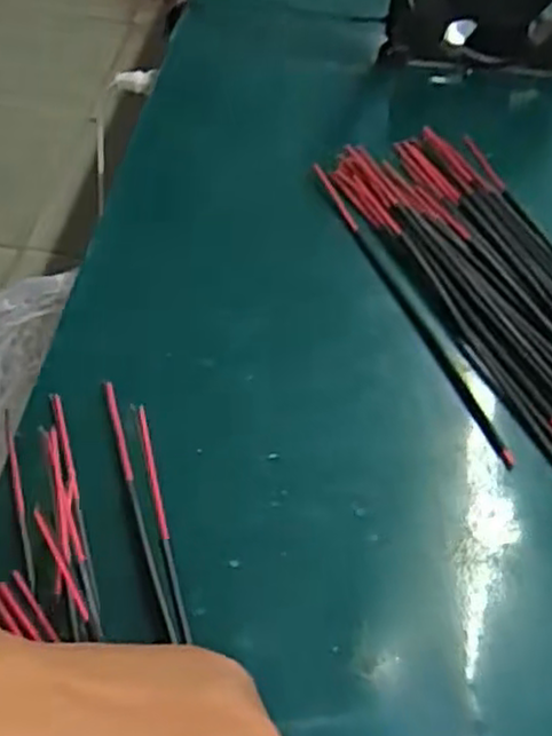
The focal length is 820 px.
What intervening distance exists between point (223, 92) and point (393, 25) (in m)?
0.118

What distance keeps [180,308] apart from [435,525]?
152 mm

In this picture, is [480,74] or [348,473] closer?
[348,473]

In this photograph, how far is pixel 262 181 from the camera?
0.439 meters

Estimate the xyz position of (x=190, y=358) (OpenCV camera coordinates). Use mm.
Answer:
(-38, -4, 361)

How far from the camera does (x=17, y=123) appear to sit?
1551mm

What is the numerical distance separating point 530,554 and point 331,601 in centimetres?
7.7

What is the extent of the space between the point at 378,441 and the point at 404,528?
0.131 feet

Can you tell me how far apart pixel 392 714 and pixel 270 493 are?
9.1 centimetres

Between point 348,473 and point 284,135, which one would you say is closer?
point 348,473

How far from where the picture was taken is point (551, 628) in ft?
0.954

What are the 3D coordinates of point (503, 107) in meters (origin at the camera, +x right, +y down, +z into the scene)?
(0.139, -0.160, 0.501)

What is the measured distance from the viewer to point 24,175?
5.007 feet

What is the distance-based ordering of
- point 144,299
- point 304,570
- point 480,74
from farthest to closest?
point 480,74 → point 144,299 → point 304,570

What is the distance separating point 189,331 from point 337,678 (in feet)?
0.539

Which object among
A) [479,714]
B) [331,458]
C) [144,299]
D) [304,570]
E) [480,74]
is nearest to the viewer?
[479,714]

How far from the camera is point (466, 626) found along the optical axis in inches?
11.23

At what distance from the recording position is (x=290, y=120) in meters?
0.469

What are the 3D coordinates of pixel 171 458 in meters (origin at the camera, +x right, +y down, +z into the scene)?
(-0.042, 0.036, 0.327)

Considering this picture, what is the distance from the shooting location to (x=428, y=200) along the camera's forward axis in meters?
0.420

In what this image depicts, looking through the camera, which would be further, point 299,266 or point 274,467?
point 299,266

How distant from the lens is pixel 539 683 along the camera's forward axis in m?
0.278

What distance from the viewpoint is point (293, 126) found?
1.530 ft
